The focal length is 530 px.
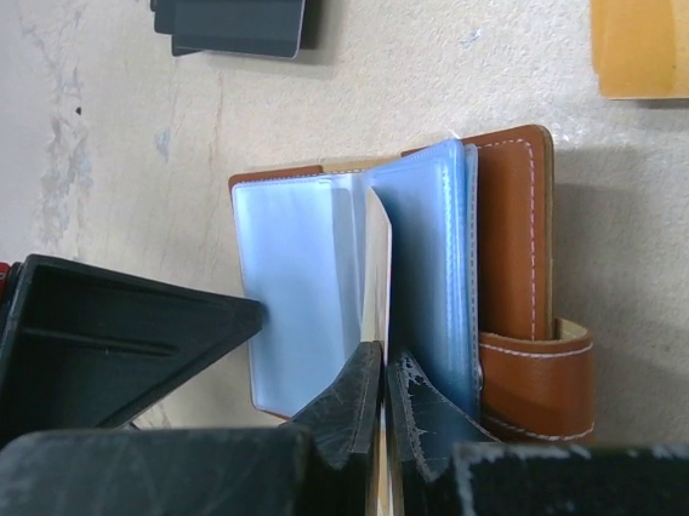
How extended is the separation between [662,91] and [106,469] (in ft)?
0.390

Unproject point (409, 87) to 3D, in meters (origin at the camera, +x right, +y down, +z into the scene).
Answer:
(0.021, -0.055, 0.168)

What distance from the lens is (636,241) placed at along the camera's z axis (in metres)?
0.123

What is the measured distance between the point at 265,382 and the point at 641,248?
15.3 centimetres

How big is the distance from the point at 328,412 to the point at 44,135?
40.8cm

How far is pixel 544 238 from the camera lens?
109mm

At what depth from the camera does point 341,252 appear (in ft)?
0.585

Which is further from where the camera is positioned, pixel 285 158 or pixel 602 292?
pixel 285 158

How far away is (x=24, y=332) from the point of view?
6.78 inches

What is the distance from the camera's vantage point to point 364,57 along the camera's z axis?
7.13 inches

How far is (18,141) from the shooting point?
1.509 ft

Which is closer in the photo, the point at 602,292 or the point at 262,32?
the point at 602,292

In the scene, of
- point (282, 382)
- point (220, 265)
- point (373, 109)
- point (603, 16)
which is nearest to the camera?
point (603, 16)

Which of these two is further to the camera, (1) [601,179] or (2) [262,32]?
(2) [262,32]

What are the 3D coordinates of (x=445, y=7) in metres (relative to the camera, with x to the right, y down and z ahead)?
(0.031, -0.075, 0.157)

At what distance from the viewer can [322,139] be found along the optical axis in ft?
0.653

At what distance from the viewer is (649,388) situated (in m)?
0.123

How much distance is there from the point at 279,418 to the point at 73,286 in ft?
0.328

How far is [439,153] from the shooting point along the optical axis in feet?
0.402

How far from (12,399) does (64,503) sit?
163 mm

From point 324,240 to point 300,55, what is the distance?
2.96 inches

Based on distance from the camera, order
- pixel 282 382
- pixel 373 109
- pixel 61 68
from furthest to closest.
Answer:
pixel 61 68 > pixel 282 382 > pixel 373 109

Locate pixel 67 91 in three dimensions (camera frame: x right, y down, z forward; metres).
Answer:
(-0.187, -0.113, 0.375)
